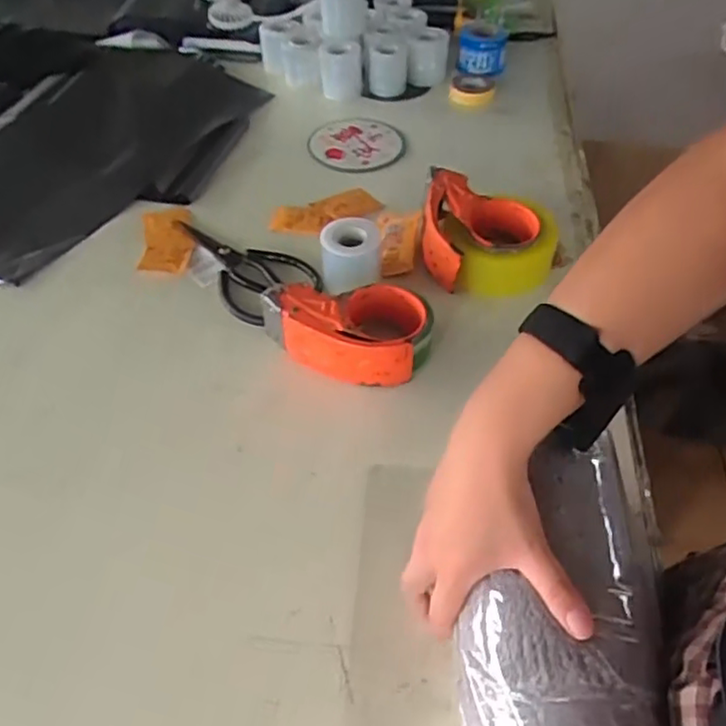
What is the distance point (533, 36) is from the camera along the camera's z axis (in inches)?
49.26

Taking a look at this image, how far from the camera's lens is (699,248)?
0.351 metres

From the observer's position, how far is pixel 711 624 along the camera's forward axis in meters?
0.376

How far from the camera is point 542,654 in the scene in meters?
0.356

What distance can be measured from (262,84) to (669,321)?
3.118ft

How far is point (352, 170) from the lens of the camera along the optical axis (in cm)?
91.2

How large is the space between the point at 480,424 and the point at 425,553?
0.322 feet

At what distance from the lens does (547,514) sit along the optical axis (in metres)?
0.418

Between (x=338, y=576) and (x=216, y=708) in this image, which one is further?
(x=338, y=576)

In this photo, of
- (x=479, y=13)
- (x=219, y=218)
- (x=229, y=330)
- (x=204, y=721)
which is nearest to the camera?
(x=204, y=721)

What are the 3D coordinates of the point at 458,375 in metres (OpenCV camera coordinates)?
(0.101, 0.013, 0.677)

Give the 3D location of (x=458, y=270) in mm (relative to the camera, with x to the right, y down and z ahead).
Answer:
(103, -100, 697)

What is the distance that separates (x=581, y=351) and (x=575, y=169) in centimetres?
69.3

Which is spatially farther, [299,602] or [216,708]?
[299,602]

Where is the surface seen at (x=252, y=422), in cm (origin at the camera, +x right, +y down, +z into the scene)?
(-10.0, 5.4, 59.1)

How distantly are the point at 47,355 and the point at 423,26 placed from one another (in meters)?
0.853

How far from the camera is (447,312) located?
0.713 metres

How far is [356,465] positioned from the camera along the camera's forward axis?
1.882 ft

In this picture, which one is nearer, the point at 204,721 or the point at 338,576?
the point at 204,721

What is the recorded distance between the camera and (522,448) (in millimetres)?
388

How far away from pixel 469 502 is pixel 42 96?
2.711ft

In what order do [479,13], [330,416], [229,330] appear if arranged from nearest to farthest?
[330,416]
[229,330]
[479,13]

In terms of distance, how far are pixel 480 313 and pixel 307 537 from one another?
335 millimetres
